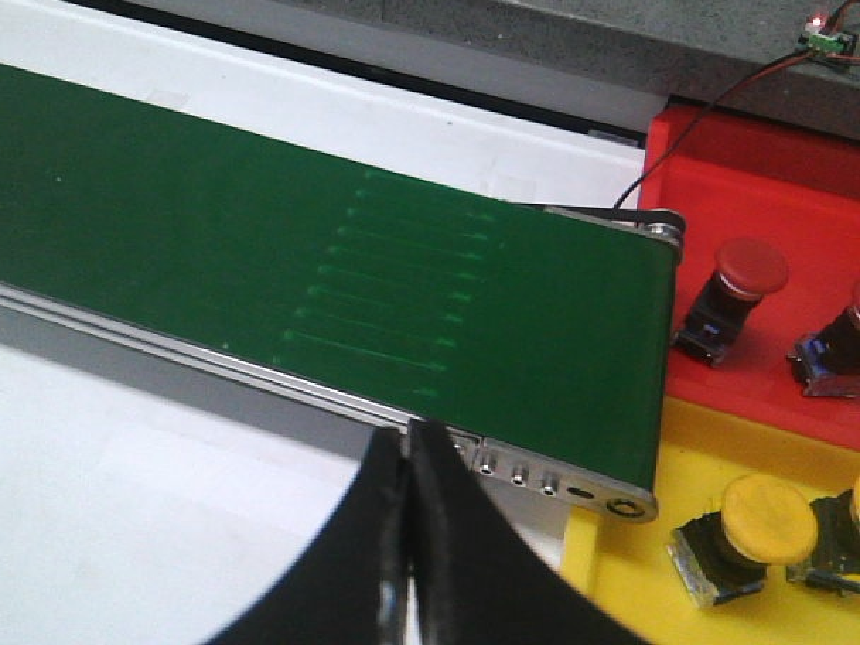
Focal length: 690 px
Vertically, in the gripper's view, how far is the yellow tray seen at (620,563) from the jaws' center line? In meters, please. 0.18 m down
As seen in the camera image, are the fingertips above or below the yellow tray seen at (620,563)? above
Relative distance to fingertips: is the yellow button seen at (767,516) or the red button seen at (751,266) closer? the yellow button
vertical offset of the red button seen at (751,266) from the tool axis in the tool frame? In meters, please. 0.05 m down
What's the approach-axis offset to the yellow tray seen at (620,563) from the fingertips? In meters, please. 0.19 m
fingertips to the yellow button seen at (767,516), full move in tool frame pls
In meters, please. 0.15 m to the right; 0.12 m down; 0.15 m forward
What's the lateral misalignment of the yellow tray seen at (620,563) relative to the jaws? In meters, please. 0.11 m to the right
